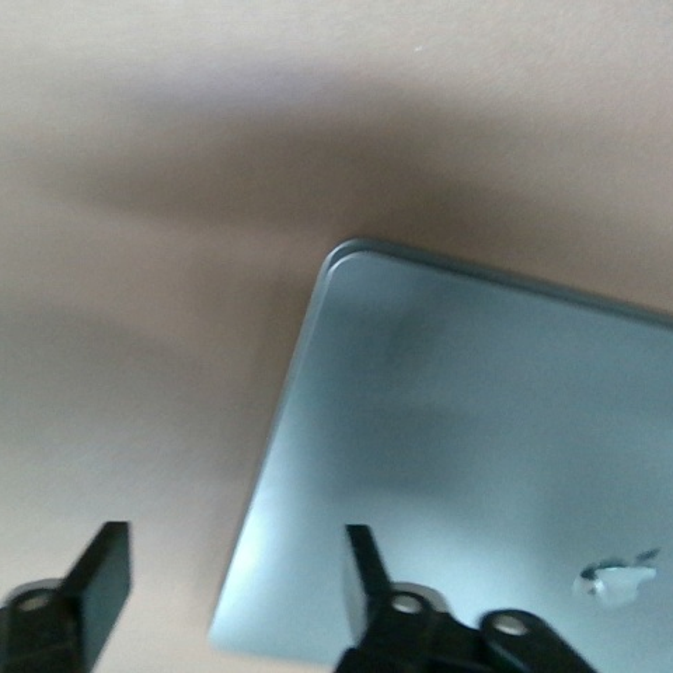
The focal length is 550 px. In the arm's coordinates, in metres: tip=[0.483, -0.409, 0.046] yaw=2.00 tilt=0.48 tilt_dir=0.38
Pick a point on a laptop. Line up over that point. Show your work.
Laptop: at (513, 428)
Where the gripper would land: (245, 444)
Error right in the image ≈ 0.095 m
Error up in the image ≈ 0.013 m
Image right, in the arm's axes = (cos(yaw), sin(yaw)) = (cos(2.00), sin(2.00)) = (-0.416, 0.909)
Image up, in the arm's axes = (-sin(yaw), cos(yaw)) = (-0.909, -0.416)
Move = error right * image right + error up * image up = 0.095 * (-0.416, 0.909) + 0.013 * (-0.909, -0.416) = (-0.051, 0.081) m
New position = tip + move = (0.483, -0.409) + (-0.051, 0.081) = (0.432, -0.328) m
Distance to move = sqrt((-0.051)^2 + 0.081^2) = 0.096 m
Lined up to begin with (within 0.02 m)? 0.096 >= 0.02, so no
